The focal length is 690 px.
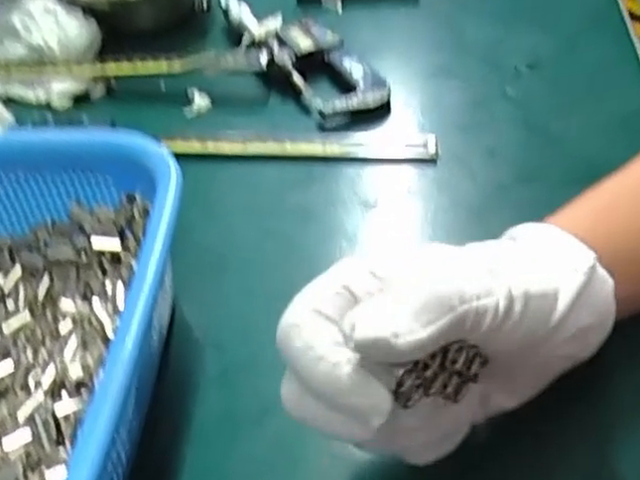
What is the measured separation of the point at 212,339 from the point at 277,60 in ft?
0.767

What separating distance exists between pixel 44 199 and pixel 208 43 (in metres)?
0.273

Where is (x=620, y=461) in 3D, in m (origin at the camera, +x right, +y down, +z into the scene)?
(0.120, 0.089, 0.271)

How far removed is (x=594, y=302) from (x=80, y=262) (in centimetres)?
24.1

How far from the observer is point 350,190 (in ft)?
1.298

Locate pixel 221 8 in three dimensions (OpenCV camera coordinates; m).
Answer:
(-0.079, -0.184, 0.570)

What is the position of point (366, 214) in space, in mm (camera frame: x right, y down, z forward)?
(26, -13, 381)

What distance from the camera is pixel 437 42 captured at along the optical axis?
499mm

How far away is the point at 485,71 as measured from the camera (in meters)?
0.474

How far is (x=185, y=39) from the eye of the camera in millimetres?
586

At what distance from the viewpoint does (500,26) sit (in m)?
0.522

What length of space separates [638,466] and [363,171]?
218mm

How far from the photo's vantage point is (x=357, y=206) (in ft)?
1.264

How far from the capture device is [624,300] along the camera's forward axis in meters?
0.295

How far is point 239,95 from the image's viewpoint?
48.9 centimetres

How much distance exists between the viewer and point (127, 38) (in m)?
0.574

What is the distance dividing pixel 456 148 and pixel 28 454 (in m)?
0.283
